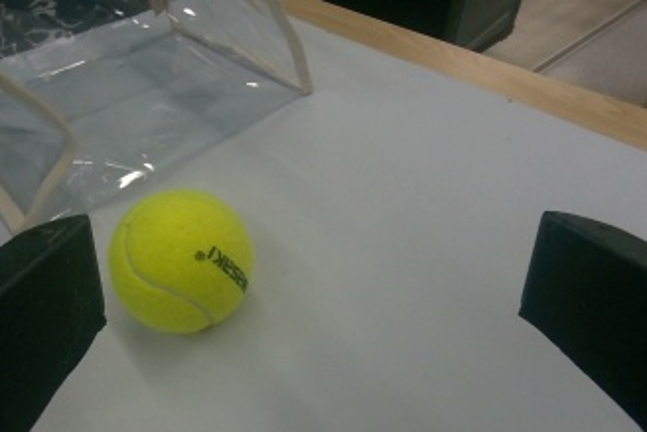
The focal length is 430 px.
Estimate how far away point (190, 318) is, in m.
0.182
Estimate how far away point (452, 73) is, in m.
0.402
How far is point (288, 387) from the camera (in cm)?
19.2
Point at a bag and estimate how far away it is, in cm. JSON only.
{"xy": [71, 93], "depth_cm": 37.8}
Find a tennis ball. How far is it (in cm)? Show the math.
Pixel: (182, 249)
Opposite edges: (116, 293), (245, 229)
Apparent span = √((245 − 116)² + (293 − 229)²) = 144 px
True span ≈ 6.1 cm
Depth = focal length × true span / apparent span = 430 × 6.1 / 144 = 18.2 cm
